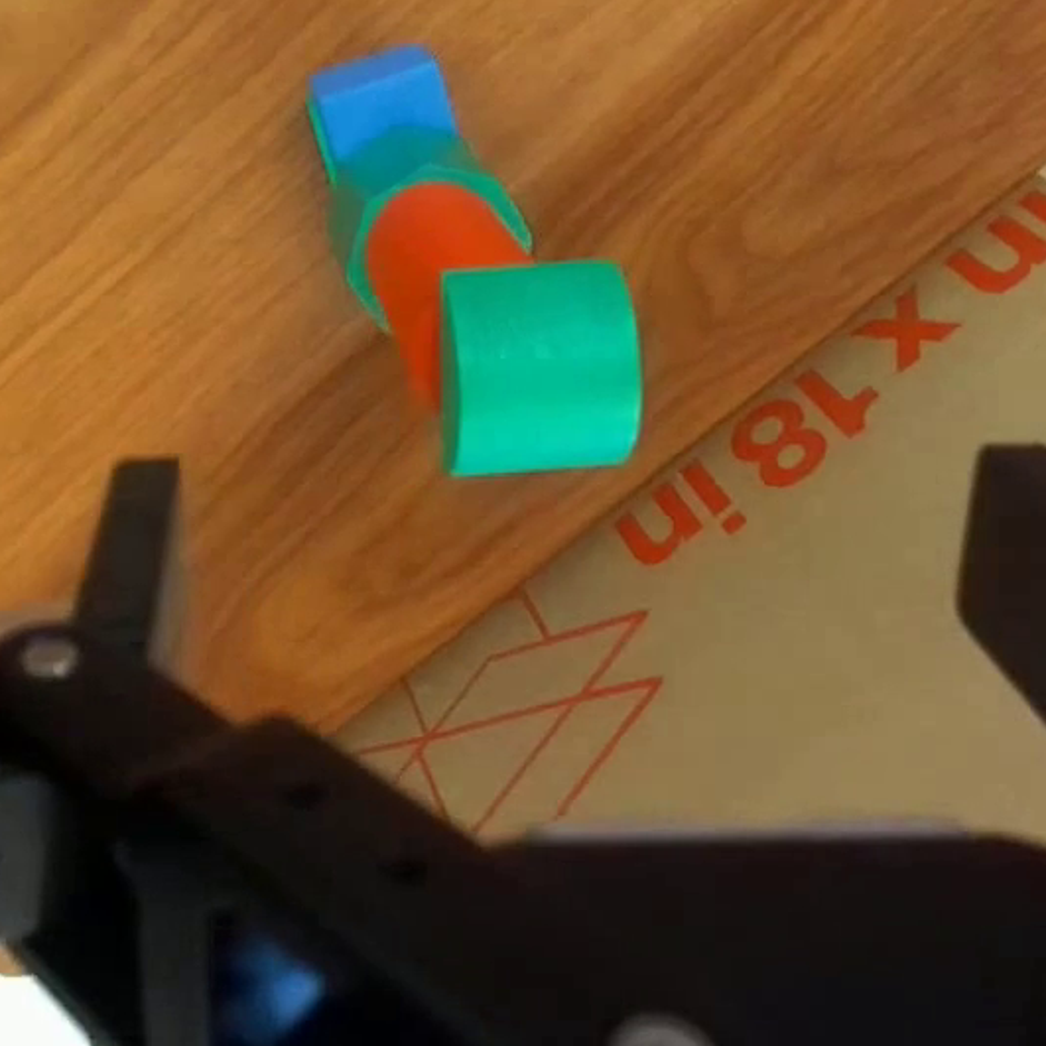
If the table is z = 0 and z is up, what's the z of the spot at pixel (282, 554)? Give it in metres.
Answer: 0.000 m
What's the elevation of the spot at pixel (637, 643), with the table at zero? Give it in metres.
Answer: 0.036 m
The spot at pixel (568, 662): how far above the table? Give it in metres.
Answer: 0.027 m
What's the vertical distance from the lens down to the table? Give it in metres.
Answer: 0.372 m
